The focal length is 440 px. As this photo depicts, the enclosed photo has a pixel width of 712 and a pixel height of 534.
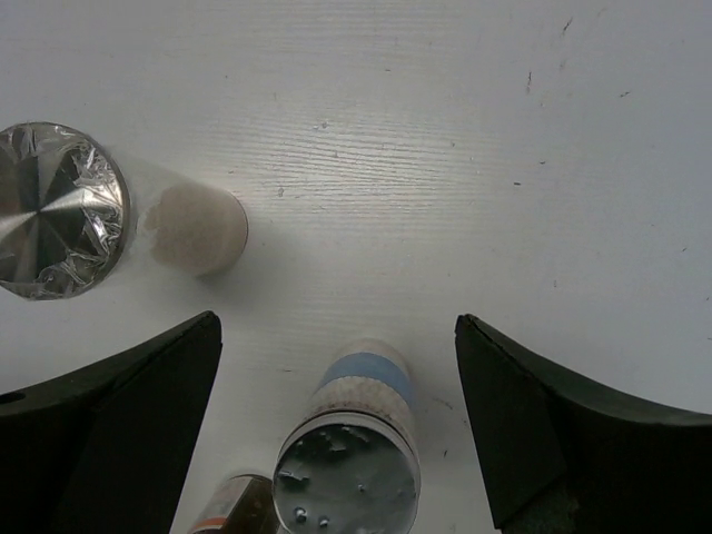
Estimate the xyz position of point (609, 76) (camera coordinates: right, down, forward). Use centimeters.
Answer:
(17.1, -13.3, 29.1)

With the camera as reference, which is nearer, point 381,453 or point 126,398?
point 126,398

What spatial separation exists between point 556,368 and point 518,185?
0.23 meters

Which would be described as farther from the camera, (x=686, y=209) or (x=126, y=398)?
(x=686, y=209)

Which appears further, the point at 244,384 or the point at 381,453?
the point at 244,384

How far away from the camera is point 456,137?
11.82 inches

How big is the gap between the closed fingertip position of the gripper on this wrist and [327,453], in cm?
5.4

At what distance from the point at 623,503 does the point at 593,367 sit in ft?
0.89

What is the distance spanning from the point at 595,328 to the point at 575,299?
0.02 meters

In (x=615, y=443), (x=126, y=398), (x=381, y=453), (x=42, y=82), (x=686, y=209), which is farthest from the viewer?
(x=42, y=82)

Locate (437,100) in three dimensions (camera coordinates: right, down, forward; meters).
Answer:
(0.056, -0.119, 0.300)

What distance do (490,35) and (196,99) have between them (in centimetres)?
21.1

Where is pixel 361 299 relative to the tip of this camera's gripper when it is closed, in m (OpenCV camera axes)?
(0.010, 0.002, 0.161)

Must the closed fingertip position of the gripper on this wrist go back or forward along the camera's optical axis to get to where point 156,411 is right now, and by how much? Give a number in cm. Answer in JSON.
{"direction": "back", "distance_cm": 5.0}

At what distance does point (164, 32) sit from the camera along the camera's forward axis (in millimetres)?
312

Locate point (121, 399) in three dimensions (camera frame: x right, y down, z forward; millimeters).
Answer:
(-46, 25, 85)

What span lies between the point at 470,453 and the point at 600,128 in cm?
24.3

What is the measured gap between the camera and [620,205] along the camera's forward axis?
29.4 centimetres

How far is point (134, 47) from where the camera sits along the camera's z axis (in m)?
0.31

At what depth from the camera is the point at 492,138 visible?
0.30 m

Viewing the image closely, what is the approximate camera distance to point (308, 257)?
31.2 centimetres

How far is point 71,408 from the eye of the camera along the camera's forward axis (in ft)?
0.23

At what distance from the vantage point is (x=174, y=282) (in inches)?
12.61

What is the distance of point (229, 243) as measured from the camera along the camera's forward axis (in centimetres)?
28.9

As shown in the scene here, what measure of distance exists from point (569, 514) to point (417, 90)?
282 millimetres

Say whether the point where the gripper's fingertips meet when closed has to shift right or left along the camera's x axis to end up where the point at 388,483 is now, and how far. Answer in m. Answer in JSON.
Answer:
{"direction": "right", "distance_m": 0.019}

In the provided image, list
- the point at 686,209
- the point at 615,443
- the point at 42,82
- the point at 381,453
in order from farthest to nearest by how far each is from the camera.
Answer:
the point at 42,82
the point at 686,209
the point at 381,453
the point at 615,443
